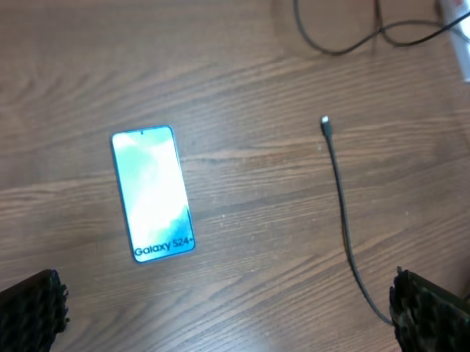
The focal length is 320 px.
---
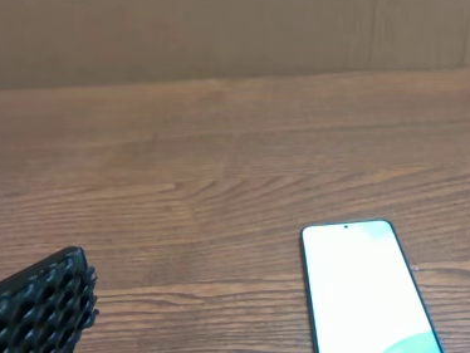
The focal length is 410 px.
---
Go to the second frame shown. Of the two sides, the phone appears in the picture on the right.
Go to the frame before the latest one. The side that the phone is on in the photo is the left.
